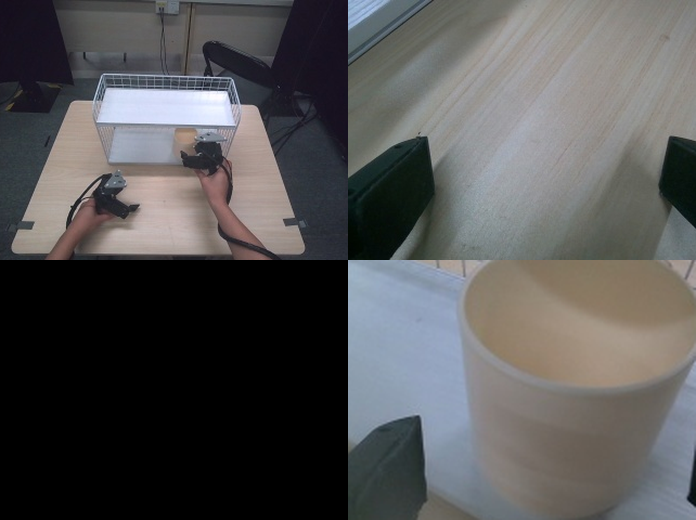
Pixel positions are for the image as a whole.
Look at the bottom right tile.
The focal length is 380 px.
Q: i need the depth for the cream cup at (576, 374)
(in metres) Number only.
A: 0.19
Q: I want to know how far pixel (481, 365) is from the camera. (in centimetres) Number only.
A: 9
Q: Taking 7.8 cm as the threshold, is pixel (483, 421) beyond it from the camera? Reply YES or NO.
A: YES.
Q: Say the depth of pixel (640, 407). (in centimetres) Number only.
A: 9
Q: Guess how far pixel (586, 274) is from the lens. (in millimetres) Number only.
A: 159
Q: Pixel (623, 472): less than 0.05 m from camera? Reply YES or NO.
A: NO.
